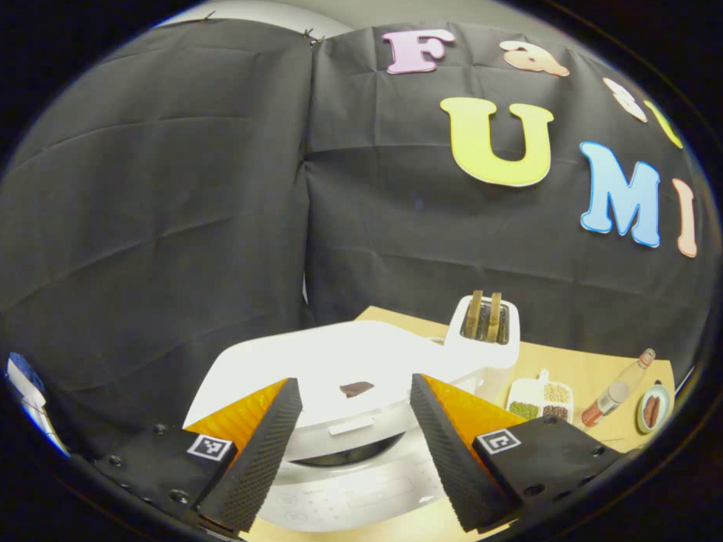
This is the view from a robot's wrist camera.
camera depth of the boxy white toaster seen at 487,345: 0.372 m
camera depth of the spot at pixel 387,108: 0.658 m
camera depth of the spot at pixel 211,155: 0.581 m
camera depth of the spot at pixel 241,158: 0.663 m
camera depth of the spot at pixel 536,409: 0.342 m
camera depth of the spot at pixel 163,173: 0.474 m
